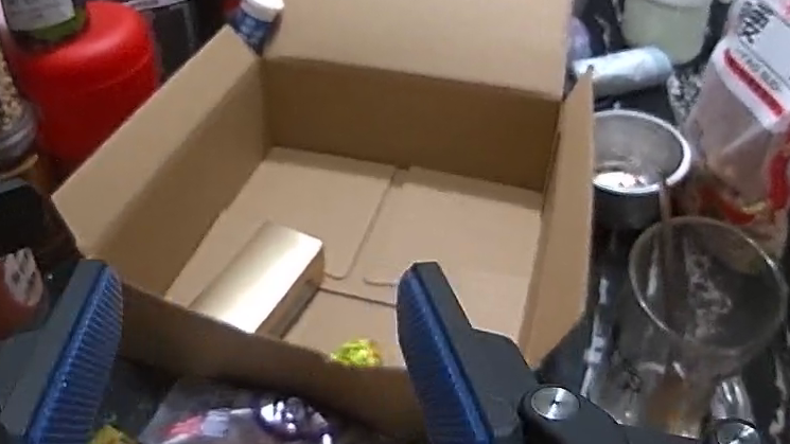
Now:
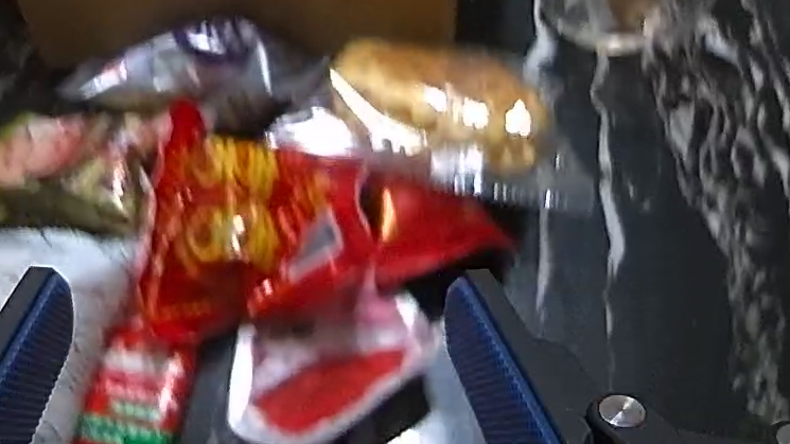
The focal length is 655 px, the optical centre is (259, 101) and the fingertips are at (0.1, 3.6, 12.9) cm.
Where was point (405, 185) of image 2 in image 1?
out of view
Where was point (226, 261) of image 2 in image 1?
out of view
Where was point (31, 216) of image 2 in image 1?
out of view
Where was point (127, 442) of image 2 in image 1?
out of view
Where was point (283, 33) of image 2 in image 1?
[352, 418]
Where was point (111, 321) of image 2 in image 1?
out of view
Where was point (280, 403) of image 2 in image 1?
out of view
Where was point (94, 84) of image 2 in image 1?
[173, 437]
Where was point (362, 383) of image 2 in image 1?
out of view
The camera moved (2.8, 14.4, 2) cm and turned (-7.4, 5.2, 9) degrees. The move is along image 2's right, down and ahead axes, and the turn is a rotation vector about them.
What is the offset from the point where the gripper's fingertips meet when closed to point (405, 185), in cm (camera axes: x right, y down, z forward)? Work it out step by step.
Match in image 1: out of view, so can't triangulate
Depth ≈ 21.5 cm
Right of the camera = (x - centre x) × depth / focal length = (405 - 259) × 21.5 / 655 = 4.8 cm
Down from the camera = (y - centre y) × depth / focal length = (185 - 101) × 21.5 / 655 = 2.8 cm
Offset = (right, down, depth) - fingertips = (4.8, 2.8, 21.5) - (0.1, 3.6, 12.9) = (4.7, -0.8, 8.6) cm
Between the fingers? no
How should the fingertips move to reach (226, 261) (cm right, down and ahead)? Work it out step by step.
Match in image 1: out of view, so can't triangulate
Depth ≈ 21.2 cm
Right of the camera = (x - centre x) × depth / focal length = (226 - 259) × 21.2 / 655 = -1.1 cm
Down from the camera = (y - centre y) × depth / focal length = (261 - 101) × 21.2 / 655 = 5.2 cm
Offset = (right, down, depth) - fingertips = (-1.1, 5.2, 21.2) - (0.1, 3.6, 12.9) = (-1.2, 1.6, 8.3) cm
Between the fingers? no
